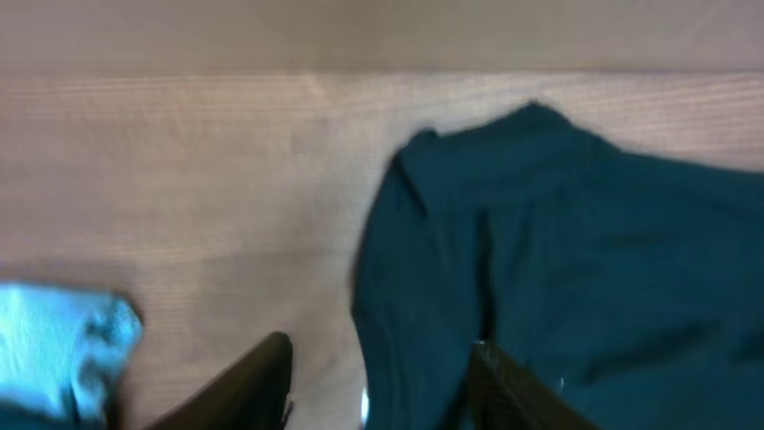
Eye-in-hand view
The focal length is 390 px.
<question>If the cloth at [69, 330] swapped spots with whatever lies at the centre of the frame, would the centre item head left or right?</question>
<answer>left</answer>
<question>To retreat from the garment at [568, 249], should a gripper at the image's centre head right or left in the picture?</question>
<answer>left</answer>
